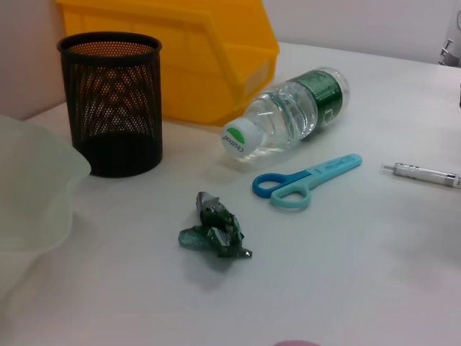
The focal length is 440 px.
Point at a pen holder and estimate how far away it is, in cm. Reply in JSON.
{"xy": [111, 68], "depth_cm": 32.8}
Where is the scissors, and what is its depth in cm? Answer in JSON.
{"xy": [300, 183], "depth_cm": 36.4}
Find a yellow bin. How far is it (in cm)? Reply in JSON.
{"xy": [220, 52], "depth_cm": 41.6}
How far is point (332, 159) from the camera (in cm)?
42.3
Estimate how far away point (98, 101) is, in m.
0.343
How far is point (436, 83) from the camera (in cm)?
64.4
